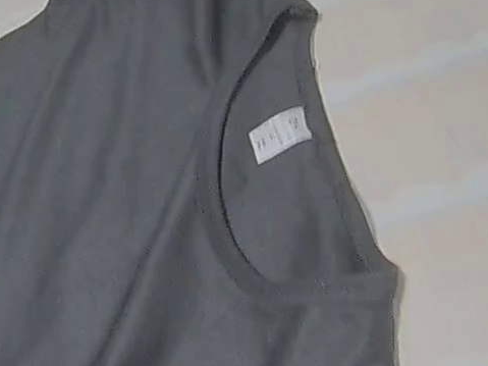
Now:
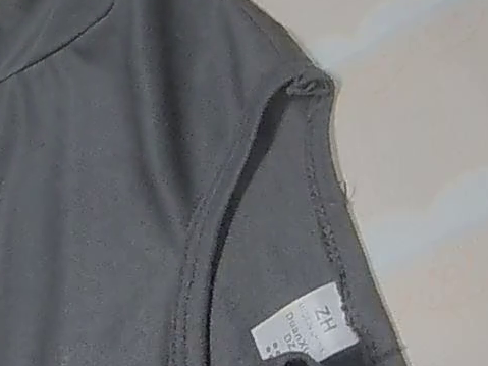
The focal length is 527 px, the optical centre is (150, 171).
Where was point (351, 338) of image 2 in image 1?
[306, 135]
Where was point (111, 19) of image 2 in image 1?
out of view
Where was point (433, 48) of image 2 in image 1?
[378, 2]
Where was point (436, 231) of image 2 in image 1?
[361, 88]
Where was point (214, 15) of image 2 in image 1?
out of view
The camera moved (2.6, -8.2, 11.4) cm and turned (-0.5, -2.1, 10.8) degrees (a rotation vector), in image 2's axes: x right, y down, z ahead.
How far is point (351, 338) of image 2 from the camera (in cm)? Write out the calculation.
Same point in image 1: (306, 135)
Lens distortion: too large to triangulate
Depth by eye: about 13.9 cm
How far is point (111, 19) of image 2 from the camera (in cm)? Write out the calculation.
Same point in image 1: out of view, so can't triangulate
Depth by eye: about 26.2 cm
